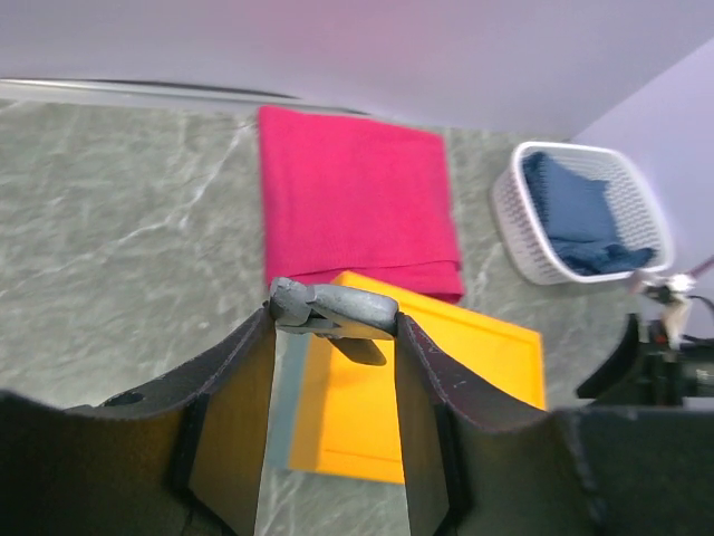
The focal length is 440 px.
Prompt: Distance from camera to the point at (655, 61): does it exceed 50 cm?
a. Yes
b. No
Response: a

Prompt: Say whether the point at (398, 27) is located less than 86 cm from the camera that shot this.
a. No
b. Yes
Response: b

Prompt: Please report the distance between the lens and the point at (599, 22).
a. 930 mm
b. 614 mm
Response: b

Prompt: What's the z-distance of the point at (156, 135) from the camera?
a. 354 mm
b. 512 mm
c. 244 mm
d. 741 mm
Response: b

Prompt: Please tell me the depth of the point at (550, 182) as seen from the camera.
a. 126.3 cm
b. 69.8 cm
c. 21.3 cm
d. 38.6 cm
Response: b

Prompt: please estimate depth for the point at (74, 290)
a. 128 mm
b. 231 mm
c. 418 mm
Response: c

